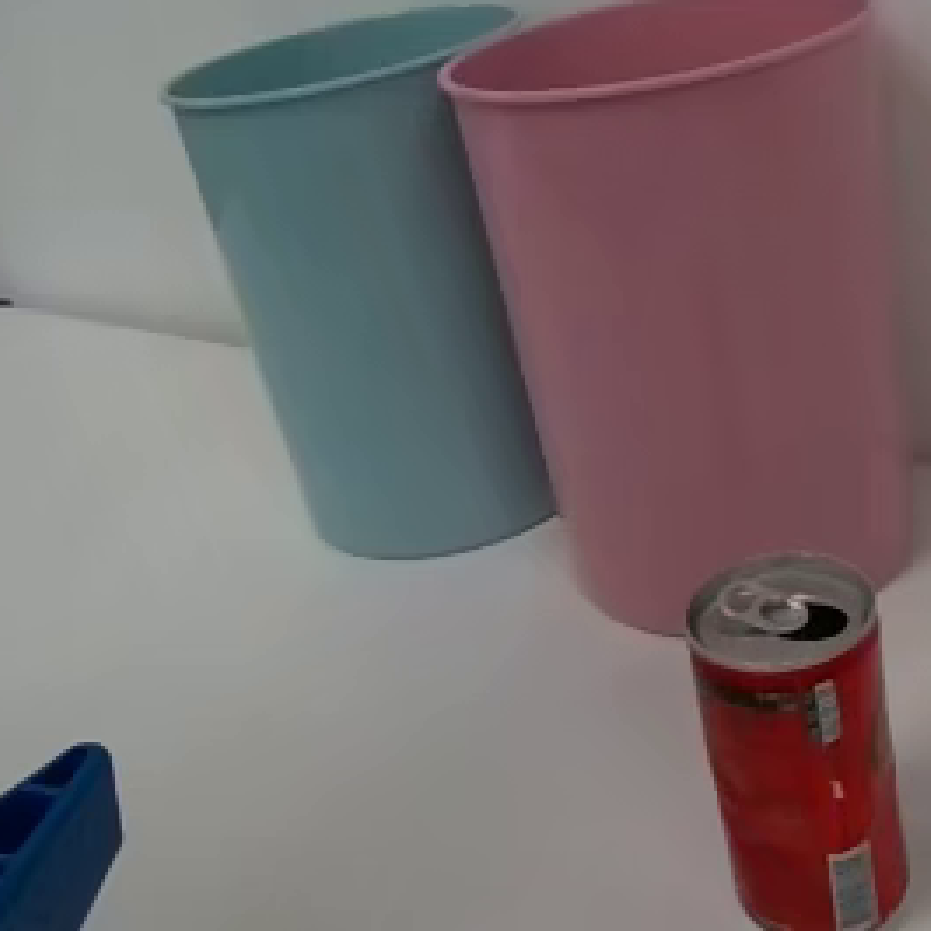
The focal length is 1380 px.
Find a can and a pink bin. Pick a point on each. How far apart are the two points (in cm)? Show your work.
Can: at (796, 754), depth ≈ 36.1 cm
Pink bin: at (694, 306), depth ≈ 48.3 cm
Gap across the image ≈ 12.6 cm
Depth gap = 48.3 - 36.1 = 12.2 cm
Distance = sqrt(gap across the image^2 + depth gap^2) = sqrt(12.6^2 + 12.2^2) = 17.5 cm
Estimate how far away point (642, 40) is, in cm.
58.5
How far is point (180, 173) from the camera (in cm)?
89.8
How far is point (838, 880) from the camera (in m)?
0.380
